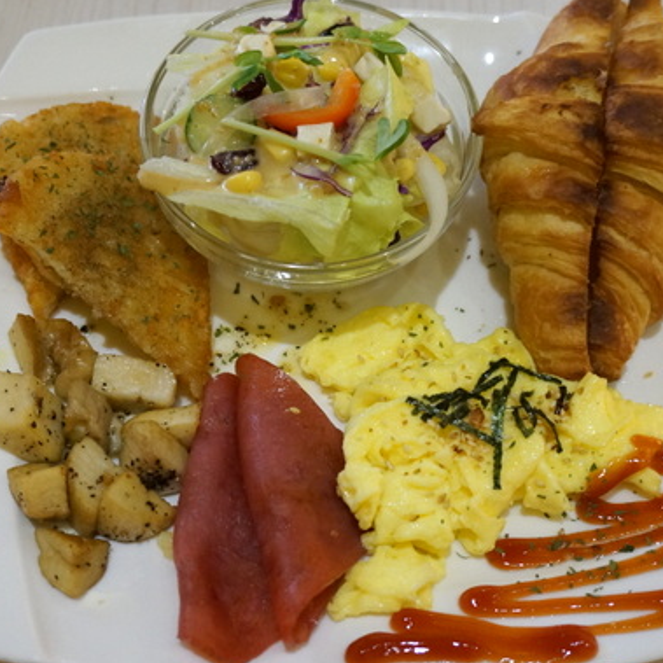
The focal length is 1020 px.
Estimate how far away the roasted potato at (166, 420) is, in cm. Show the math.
Endpoints: (134, 416), (191, 443)
True span ≈ 2.0 cm
Span in the image = √((191 − 134)² + (443 − 416)²) = 63 px
Distance = focal length × true span / span in the image = 1020 × 2.0 / 63 = 32.4 cm
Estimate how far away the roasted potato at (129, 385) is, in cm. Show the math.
Endpoints: (92, 375), (177, 392)
True span ≈ 2.8 cm
Span in the image = √((177 − 92)² + (392 − 375)²) = 87 px
Distance = focal length × true span / span in the image = 1020 × 2.8 / 87 = 32.8 cm
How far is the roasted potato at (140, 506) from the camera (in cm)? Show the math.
Endpoints: (98, 508), (174, 508)
True span ≈ 2.4 cm
Span in the image = 174 − 98 = 76 px
Distance = focal length × true span / span in the image = 1020 × 2.4 / 76 = 32.2 cm
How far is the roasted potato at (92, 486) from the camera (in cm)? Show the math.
Endpoints: (96, 442), (74, 528)
True span ≈ 2.8 cm
Span in the image = √((96 − 74)² + (528 − 442)²) = 89 px
Distance = focal length × true span / span in the image = 1020 × 2.8 / 89 = 32.1 cm
